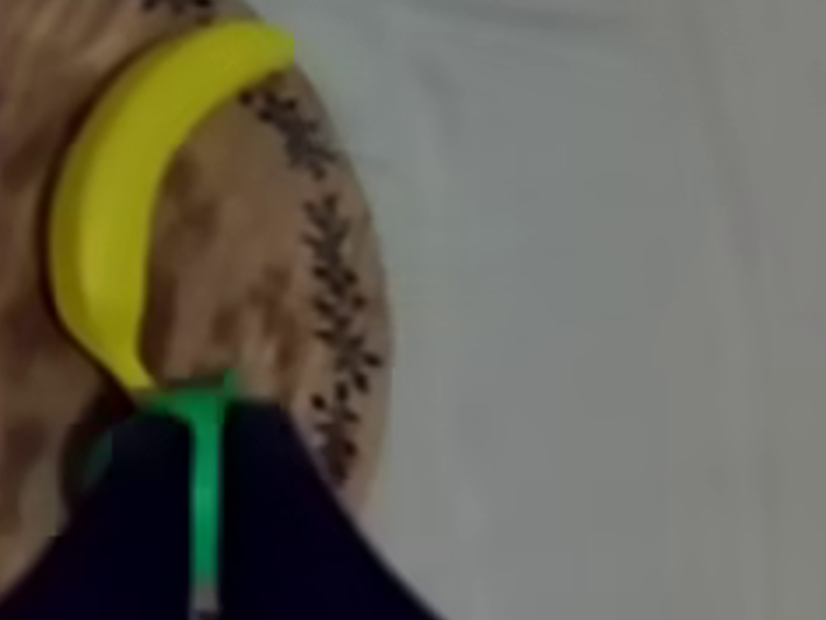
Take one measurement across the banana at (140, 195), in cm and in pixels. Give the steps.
Physical size ≈ 12.6 cm
Opposite edges: (79, 340), (212, 27)
Size in pixels = √((212 - 79)² + (340 - 27)²) = 340 px
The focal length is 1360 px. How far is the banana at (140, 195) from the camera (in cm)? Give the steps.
Depth = focal length · physical size / size in pixels = 1360 · 12.6 / 340 = 50.4 cm
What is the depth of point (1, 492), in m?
0.452
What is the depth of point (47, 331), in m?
0.478
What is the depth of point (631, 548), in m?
0.608
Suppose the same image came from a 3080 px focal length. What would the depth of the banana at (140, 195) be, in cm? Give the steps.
Depth = focal length · physical size / size in pixels = 3080 · 12.6 / 340 = 114.1 cm
